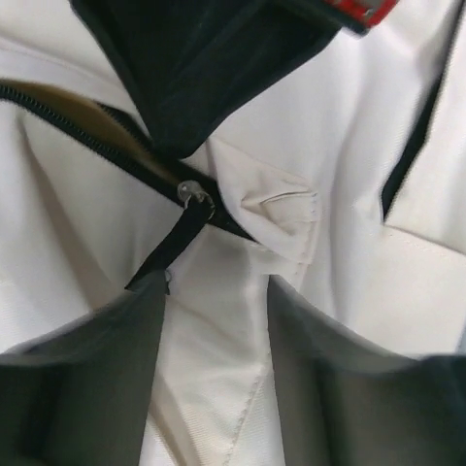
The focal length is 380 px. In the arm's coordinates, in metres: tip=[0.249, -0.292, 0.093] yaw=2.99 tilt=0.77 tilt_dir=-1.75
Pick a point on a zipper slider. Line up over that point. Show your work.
Zipper slider: pixel (194, 194)
Going straight down, the gripper lands at: (217, 269)
Gap right in the picture: about -0.009 m
Gap up in the picture: about 0.033 m
Picture right, in the arm's axes = (cos(yaw), sin(yaw)) = (cos(2.99), sin(2.99)) = (-0.989, 0.151)
Picture up, in the arm's axes = (-sin(yaw), cos(yaw)) = (-0.151, -0.989)
Move = gap right * picture right + gap up * picture up = -0.009 * (-0.989, 0.151) + 0.033 * (-0.151, -0.989) = (0.004, -0.034) m
New position = tip + move = (0.249, -0.292) + (0.004, -0.034) = (0.253, -0.326) m
Distance to move = sqrt(0.004^2 + (-0.034)^2) = 0.034 m
Lined up before the move (within 0.02 m)? 0.034 >= 0.02, so no
